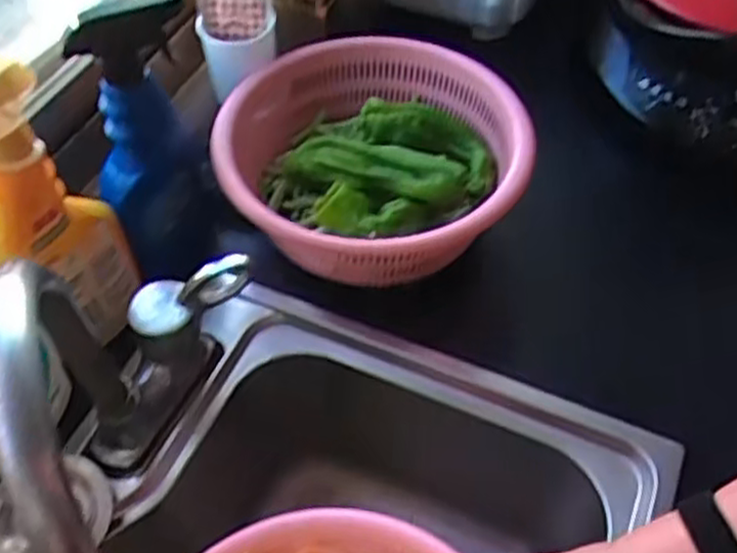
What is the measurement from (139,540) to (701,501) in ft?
1.676

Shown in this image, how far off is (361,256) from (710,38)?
1.268 feet

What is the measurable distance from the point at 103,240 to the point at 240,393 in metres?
0.174

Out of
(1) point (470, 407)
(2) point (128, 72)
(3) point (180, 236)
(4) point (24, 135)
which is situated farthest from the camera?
(3) point (180, 236)

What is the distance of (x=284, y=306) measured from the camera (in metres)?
0.666

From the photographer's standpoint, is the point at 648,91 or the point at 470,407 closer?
the point at 470,407

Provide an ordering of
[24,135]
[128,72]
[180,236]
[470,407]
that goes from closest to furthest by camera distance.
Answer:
[24,135]
[128,72]
[470,407]
[180,236]

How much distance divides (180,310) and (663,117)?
489 millimetres

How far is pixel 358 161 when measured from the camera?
2.019 feet

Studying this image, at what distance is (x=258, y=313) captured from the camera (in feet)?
2.158

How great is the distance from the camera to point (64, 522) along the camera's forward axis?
1.067 ft

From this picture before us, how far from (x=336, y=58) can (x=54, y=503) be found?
464mm

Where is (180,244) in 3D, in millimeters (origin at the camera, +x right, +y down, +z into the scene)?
(-169, -29, 700)

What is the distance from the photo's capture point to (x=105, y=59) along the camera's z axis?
1.773 feet

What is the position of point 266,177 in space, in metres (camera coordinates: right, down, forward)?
(-0.093, -0.090, 0.712)

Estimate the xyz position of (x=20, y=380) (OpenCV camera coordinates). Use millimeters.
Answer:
(-145, 43, 325)

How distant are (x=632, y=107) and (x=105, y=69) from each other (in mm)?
480

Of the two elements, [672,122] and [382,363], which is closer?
[382,363]

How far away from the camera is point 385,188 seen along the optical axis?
617mm

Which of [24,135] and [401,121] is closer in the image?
[24,135]

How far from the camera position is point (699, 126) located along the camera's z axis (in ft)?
2.418

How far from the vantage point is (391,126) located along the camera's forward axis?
0.665 meters

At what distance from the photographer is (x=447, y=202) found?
2.009 feet
